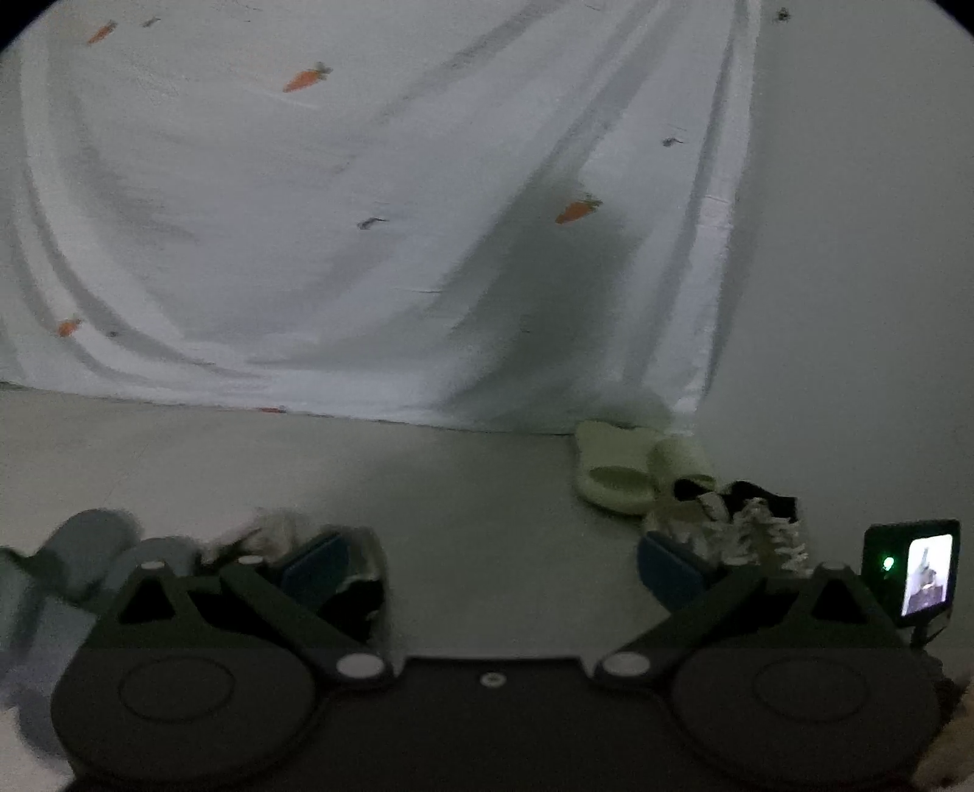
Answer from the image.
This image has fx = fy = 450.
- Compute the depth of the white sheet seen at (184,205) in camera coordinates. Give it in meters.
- 0.516 meters
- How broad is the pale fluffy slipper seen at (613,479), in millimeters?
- 102 millimeters
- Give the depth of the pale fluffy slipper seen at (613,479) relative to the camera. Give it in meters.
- 0.596 meters
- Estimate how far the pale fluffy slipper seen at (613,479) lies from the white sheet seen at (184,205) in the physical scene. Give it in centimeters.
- 76.0 centimeters
